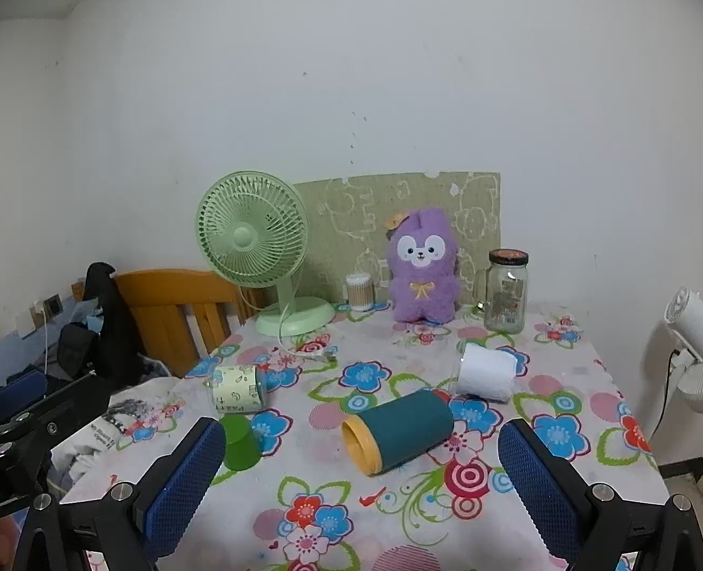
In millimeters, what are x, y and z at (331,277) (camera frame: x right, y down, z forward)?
(-46, -18, 765)

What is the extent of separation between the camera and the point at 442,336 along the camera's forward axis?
0.563m

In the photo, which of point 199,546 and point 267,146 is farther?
point 267,146

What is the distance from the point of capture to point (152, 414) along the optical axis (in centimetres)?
41.9

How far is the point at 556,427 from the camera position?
0.309m

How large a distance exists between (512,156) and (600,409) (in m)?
0.494

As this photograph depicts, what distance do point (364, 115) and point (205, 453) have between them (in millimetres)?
682

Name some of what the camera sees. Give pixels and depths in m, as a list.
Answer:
- white cup (487, 373): 0.360 m
- teal cup (397, 433): 0.292 m

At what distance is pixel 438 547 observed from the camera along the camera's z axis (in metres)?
0.204

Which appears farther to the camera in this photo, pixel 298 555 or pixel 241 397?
pixel 241 397

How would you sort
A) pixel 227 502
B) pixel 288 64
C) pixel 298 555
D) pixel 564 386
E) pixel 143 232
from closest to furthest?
1. pixel 298 555
2. pixel 227 502
3. pixel 564 386
4. pixel 288 64
5. pixel 143 232

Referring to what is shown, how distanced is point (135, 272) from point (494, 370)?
1.027 metres

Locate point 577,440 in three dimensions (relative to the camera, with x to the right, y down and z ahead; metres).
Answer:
(0.263, 0.170, 0.281)

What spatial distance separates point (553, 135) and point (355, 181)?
0.434 metres

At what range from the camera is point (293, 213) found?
539mm

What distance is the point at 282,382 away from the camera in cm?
48.3

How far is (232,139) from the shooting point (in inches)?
27.91

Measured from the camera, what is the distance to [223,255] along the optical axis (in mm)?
566
